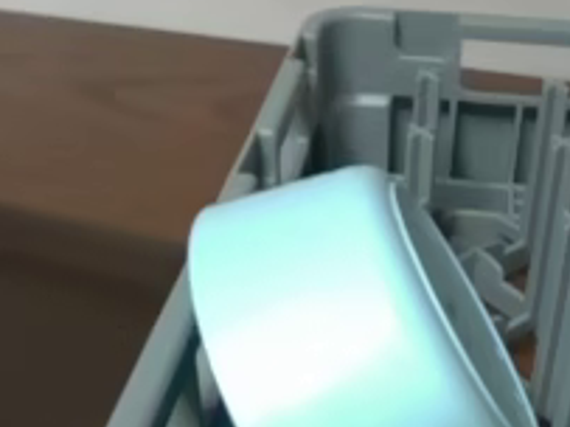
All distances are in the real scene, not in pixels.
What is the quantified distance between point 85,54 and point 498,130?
31.4 centimetres

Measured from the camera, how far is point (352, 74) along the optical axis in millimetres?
428

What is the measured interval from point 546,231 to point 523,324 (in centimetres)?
4.9

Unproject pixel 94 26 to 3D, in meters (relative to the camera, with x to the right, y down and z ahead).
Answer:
(-0.136, -0.136, 0.674)

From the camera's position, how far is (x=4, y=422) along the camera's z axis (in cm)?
33.5

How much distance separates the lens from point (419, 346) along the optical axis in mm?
200

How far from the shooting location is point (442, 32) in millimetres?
418

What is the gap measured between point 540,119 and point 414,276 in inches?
8.70

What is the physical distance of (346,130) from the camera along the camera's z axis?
0.439 meters

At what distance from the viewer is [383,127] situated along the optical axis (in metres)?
0.441

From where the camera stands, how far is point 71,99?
1.885 feet

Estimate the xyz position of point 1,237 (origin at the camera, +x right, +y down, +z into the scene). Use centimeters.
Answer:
(-12.9, 1.1, 43.5)

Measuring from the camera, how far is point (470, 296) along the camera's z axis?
262mm

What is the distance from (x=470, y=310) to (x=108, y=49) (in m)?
0.445

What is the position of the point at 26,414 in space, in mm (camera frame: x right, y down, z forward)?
(-91, 72, 339)

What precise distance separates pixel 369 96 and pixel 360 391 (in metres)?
0.258

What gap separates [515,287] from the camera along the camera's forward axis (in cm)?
39.4

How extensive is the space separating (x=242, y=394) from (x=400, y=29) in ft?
0.869
